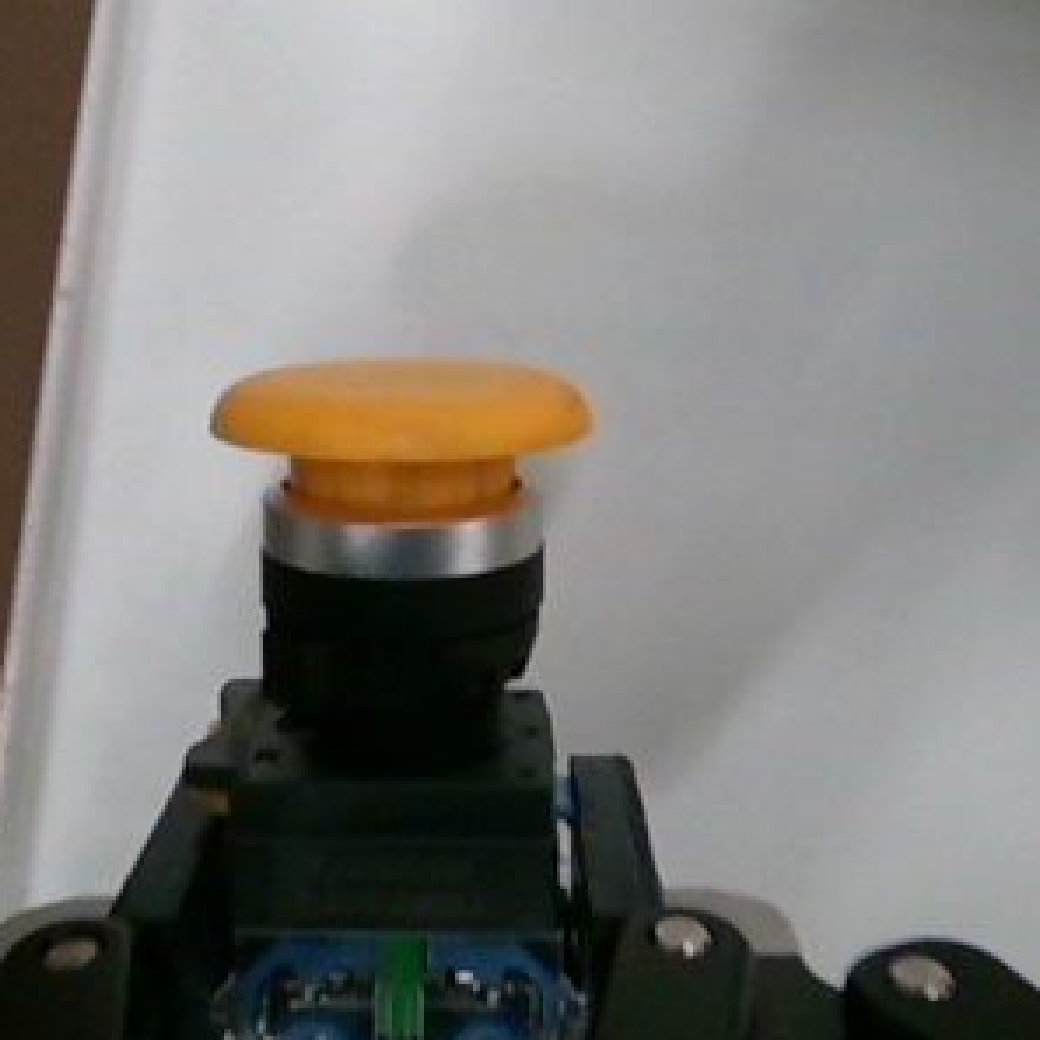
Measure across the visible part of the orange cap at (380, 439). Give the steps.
Actual span ≈ 3.7 cm
Edge pixels: (222, 439), (576, 439)
Apparent span = 576 - 222 = 354 px
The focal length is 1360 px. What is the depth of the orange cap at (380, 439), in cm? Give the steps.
Distance from the camera = focal length × actual span / apparent span = 1360 × 3.7 / 354 = 14.2 cm
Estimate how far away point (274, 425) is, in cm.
14.0
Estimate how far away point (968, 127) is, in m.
0.20
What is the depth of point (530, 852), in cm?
12.8
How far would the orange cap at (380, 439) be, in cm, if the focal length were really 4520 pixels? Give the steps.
Distance from the camera = focal length × actual span / apparent span = 4520 × 3.7 / 354 = 47.2 cm
